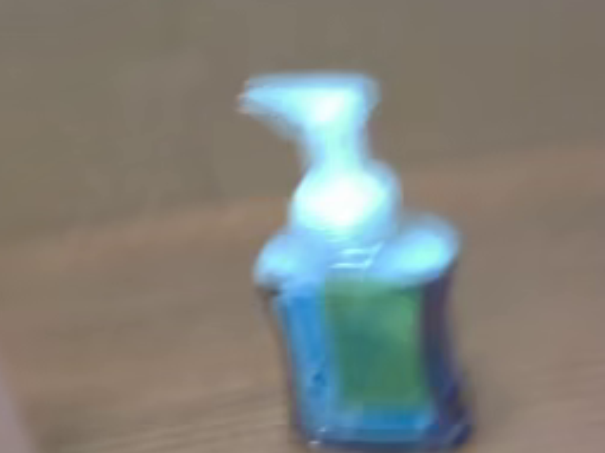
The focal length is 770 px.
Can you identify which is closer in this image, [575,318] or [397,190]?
[575,318]

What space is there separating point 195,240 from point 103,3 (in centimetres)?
19.1

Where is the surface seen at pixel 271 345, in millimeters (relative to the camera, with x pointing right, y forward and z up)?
(-19, 444, -68)

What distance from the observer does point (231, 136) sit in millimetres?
612

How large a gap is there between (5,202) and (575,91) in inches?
18.18

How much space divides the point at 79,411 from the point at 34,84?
0.960 ft

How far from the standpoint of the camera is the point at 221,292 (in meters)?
0.51

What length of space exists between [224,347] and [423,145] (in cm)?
25.3

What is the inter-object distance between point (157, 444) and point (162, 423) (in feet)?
0.05

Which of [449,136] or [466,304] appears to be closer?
[466,304]

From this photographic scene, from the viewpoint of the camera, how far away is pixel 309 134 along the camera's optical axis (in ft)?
0.97

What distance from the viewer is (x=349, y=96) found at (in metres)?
0.30

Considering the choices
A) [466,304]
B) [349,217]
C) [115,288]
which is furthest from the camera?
[115,288]

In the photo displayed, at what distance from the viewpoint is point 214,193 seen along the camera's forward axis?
63.4cm

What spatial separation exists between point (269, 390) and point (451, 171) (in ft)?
0.91

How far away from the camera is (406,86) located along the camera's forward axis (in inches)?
23.30

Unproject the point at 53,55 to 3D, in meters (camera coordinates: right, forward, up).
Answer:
(-0.194, 0.580, 0.133)

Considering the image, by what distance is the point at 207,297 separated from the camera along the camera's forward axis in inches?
19.80

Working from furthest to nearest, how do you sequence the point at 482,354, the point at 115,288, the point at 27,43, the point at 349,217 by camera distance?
the point at 27,43
the point at 115,288
the point at 482,354
the point at 349,217

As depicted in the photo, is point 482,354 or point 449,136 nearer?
point 482,354

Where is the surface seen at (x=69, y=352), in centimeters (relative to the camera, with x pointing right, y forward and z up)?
(-14.7, 47.0, -7.9)

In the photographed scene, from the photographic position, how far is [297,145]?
24.21 inches

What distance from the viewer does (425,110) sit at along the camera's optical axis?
0.60 m
